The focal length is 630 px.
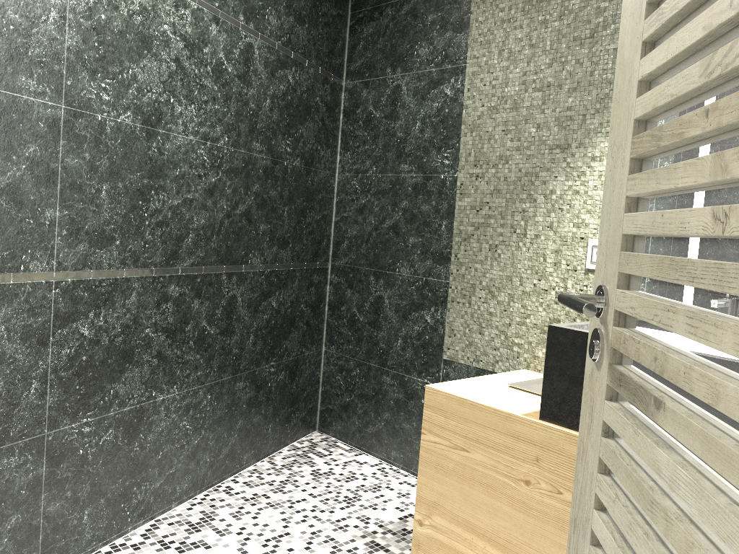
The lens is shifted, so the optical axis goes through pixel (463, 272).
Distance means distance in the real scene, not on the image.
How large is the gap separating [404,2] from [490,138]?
42.0 inches

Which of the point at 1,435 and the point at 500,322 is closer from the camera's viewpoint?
the point at 1,435

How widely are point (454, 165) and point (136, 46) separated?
4.95 feet

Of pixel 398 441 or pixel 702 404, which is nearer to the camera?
pixel 702 404

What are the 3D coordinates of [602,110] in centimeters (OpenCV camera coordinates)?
(59, -69, 267)

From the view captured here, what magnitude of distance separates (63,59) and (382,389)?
7.31ft

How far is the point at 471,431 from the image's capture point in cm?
229

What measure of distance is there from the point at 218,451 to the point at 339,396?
3.04ft

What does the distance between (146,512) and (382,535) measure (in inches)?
38.8

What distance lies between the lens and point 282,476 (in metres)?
3.25

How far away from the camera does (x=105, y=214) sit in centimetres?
228

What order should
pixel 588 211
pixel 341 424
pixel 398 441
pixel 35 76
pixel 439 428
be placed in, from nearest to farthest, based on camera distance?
pixel 35 76, pixel 439 428, pixel 588 211, pixel 398 441, pixel 341 424

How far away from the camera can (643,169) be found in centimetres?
107

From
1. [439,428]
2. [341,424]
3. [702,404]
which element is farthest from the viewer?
[341,424]

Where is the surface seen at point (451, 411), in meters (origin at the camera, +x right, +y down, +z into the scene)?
(-0.05, 0.52, 2.36)

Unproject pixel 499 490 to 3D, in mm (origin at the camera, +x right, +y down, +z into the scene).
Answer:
(123, 759, 2195)

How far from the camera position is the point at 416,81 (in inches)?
136

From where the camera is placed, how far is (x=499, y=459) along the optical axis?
220 cm

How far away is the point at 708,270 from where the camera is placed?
0.76 metres

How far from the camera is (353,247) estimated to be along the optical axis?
12.5ft

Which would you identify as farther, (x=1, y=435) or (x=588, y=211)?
(x=588, y=211)

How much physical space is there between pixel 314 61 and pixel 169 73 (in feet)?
3.78

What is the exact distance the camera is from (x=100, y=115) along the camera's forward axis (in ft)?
7.27
